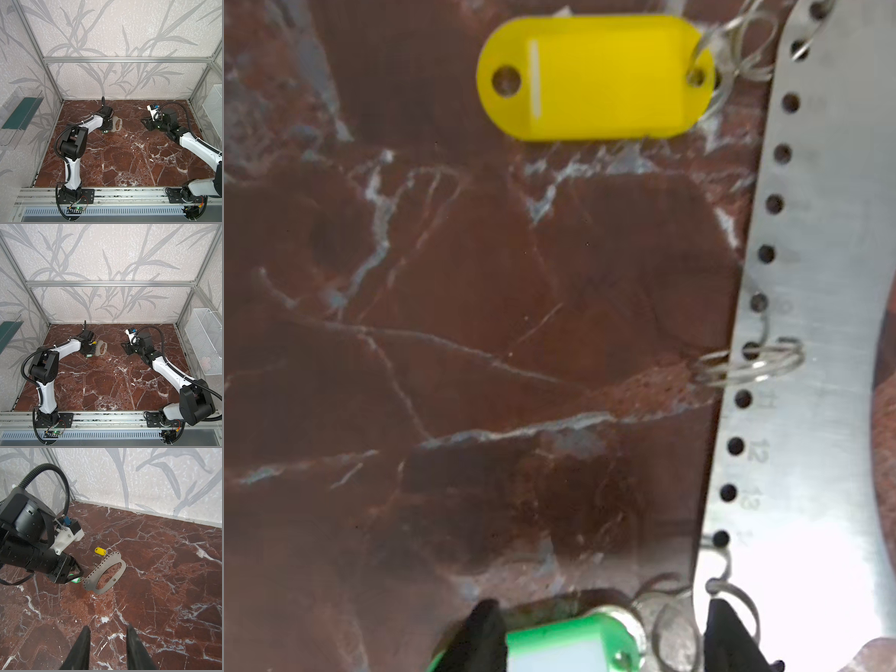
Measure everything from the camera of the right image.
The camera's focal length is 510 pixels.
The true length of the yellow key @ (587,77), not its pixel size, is 5.0 cm.
